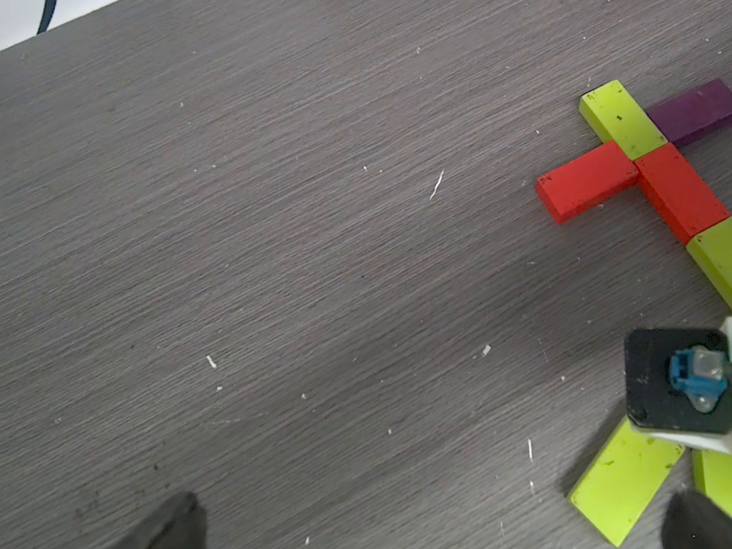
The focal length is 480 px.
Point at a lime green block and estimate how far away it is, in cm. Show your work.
Pixel: (612, 112)
Endpoints: (593, 91), (645, 153)
Apparent size = sqrt((645 - 593)^2 + (153 - 91)^2) = 81 px
Actual size: about 5.7 cm
Depth = focal length * actual size / apparent size = 480 * 5.7 / 81 = 33.8 cm
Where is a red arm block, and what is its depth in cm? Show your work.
Pixel: (680, 196)
Endpoints: (649, 153), (706, 229)
Apparent size = sqrt((706 - 649)^2 + (229 - 153)^2) = 95 px
Actual size: about 5.7 cm
Depth = focal length * actual size / apparent size = 480 * 5.7 / 95 = 28.8 cm
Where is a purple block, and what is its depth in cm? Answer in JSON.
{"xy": [699, 112], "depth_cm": 32.7}
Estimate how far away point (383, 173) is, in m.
0.356
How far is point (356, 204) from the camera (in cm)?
34.8
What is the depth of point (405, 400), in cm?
28.8
